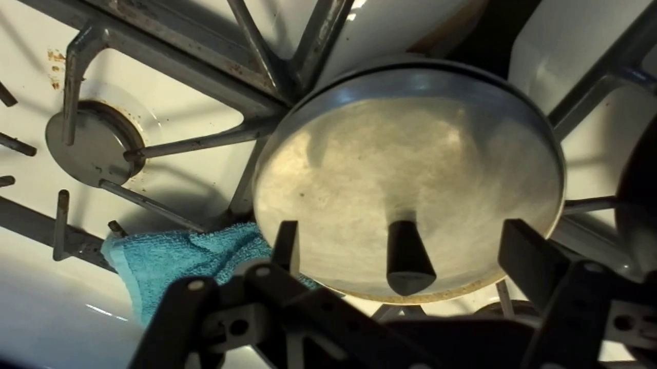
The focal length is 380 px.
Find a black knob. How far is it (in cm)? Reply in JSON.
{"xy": [411, 274], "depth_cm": 15.8}
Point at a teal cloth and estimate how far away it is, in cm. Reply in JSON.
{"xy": [154, 258], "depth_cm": 28.1}
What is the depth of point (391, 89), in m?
0.145
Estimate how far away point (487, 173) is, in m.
0.163
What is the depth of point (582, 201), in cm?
23.4
